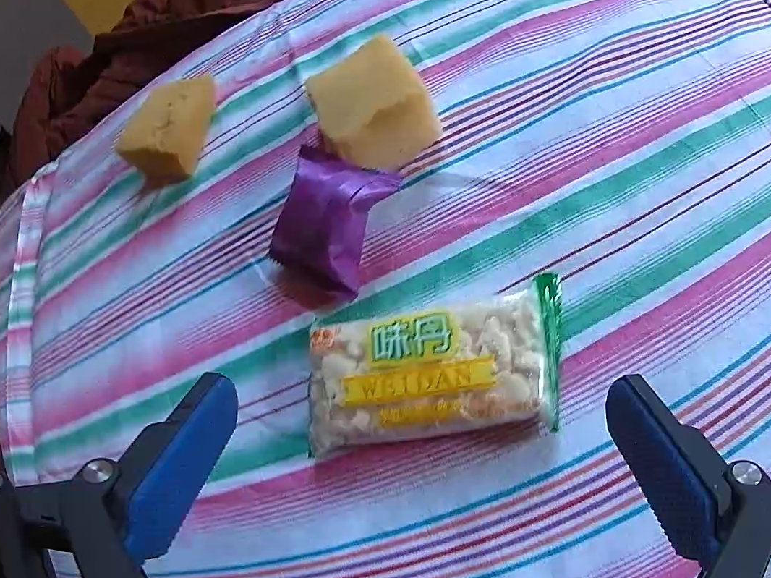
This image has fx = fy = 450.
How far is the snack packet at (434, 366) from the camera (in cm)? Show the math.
True size ≈ 4.9 cm
Edge pixels: (428, 308), (442, 434)
Size in the image = √((442 - 428)² + (434 - 308)²) = 127 px
Depth = focal length × true size / size in the image = 450 × 4.9 / 127 = 17.4 cm
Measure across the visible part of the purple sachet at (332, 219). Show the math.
True size ≈ 5.8 cm
Edge pixels: (313, 280), (351, 164)
Size in the image = √((351 - 313)² + (280 - 164)²) = 122 px
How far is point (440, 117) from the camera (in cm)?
23.6
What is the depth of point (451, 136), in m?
0.230
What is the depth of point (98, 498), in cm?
5.3
